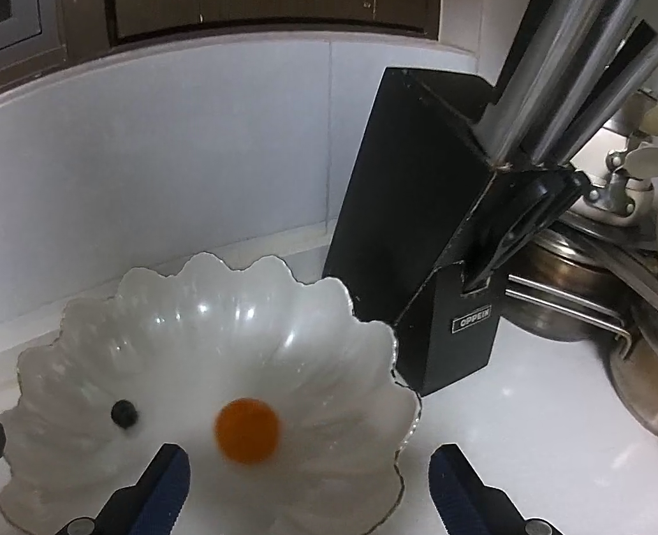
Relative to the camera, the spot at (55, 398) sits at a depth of 23.4 centimeters.
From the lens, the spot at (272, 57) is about 29.2 centimeters away.
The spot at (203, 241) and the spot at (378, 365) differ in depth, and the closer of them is the spot at (378, 365).
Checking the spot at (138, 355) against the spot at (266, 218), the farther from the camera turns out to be the spot at (266, 218).
